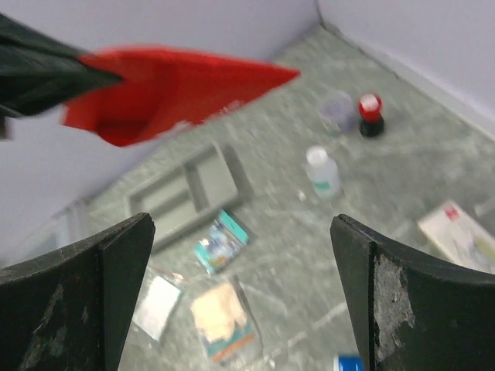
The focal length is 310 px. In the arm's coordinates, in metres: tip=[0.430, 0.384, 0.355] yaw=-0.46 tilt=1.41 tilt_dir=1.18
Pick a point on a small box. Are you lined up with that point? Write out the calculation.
Small box: pixel (465, 243)
Where the gripper would land if lowered vertically: (346, 306)
Offset right in the picture ≈ 0.156 m
Offset up in the picture ≈ 0.059 m
Picture right, in the arm's axes = (cos(yaw), sin(yaw)) = (cos(-0.46), sin(-0.46)) = (0.896, -0.444)
Picture up, in the arm's axes = (-sin(yaw), cos(yaw)) = (0.444, 0.896)
Move = offset right × picture right + offset up × picture up = 0.156 × (0.896, -0.444) + 0.059 × (0.444, 0.896) = (0.166, -0.016) m
Target = tip + move = (0.430, 0.384) + (0.166, -0.016) = (0.596, 0.368) m
Distance to move = √(0.166² + (-0.016)²) = 0.167 m
Lined up (within 0.02 m)? 0.167 ≥ 0.02, so no
